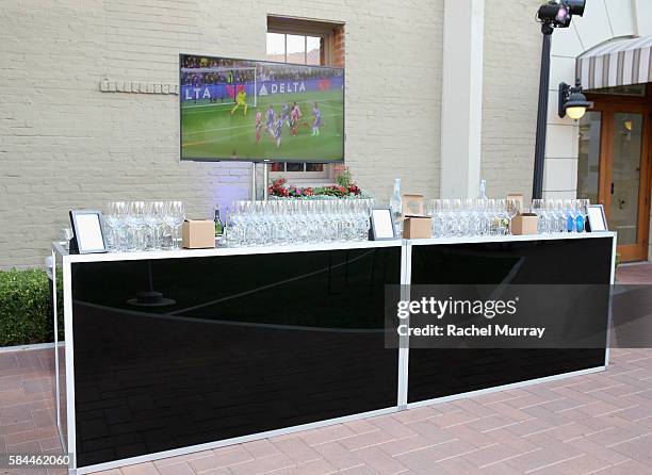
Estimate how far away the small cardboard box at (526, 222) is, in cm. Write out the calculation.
Edge pixels: (510, 224), (538, 224)
Physical size ~ 18.6 cm
Size in pixels = 538 - 510 = 28 px
Focal length ~ 640 px
Depth = focal length * physical size / size in pixels = 640 * 18.6 / 28 = 425.1 cm
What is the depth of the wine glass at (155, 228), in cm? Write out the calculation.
Edge pixels: (152, 201), (157, 249)
Physical size ~ 25.2 cm
Size in pixels = sqrt((157 - 152)**2 + (249 - 201)**2) = 48 px
Depth = focal length * physical size / size in pixels = 640 * 25.2 / 48 = 336.0 cm
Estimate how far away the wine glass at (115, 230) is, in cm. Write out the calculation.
Edge pixels: (112, 201), (115, 252)
Physical size ~ 25.4 cm
Size in pixels = sqrt((115 - 112)**2 + (252 - 201)**2) = 51 px
Depth = focal length * physical size / size in pixels = 640 * 25.4 / 51 = 318.7 cm
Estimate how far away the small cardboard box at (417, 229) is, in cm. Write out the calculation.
Edge pixels: (403, 227), (432, 227)
Physical size ~ 17.9 cm
Size in pixels = 432 - 403 = 29 px
Depth = focal length * physical size / size in pixels = 640 * 17.9 / 29 = 395.0 cm
